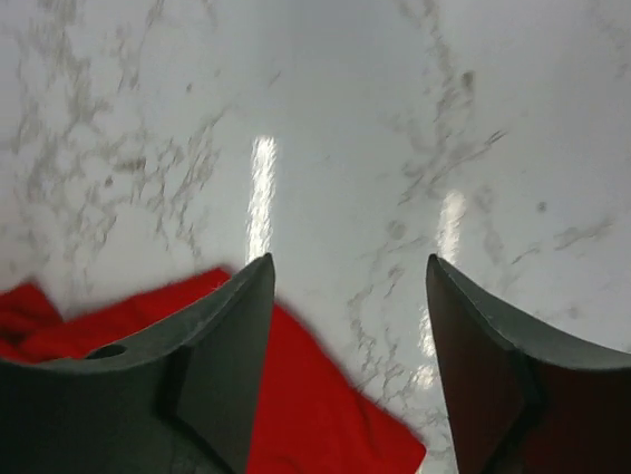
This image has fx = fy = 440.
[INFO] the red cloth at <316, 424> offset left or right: left 3 cm
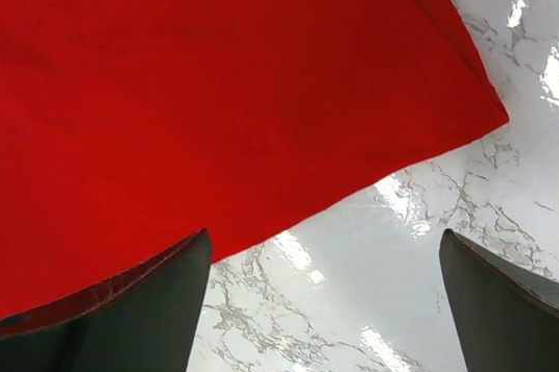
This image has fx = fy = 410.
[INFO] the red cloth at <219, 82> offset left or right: left 5 cm
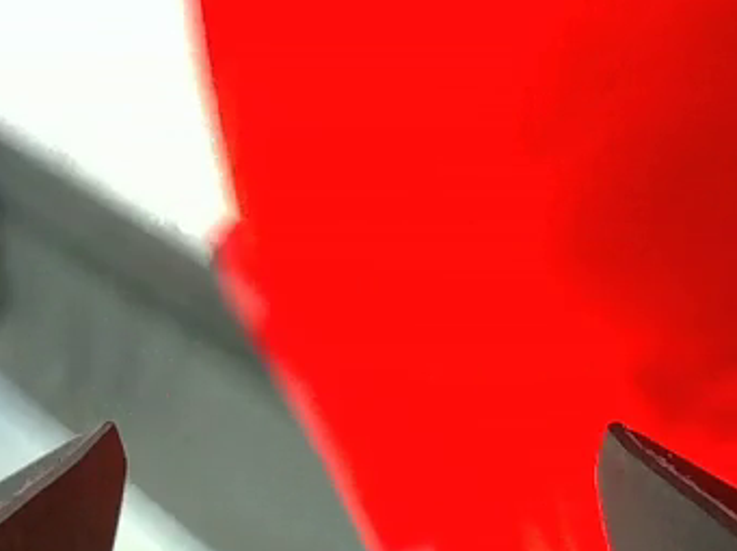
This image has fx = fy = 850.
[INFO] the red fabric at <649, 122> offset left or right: right 5 cm
